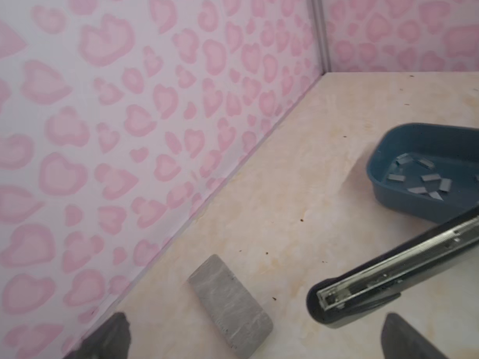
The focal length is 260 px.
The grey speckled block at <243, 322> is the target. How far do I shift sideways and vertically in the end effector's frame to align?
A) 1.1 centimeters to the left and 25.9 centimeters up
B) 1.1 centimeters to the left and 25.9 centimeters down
B
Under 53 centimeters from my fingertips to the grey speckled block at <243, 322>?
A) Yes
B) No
A
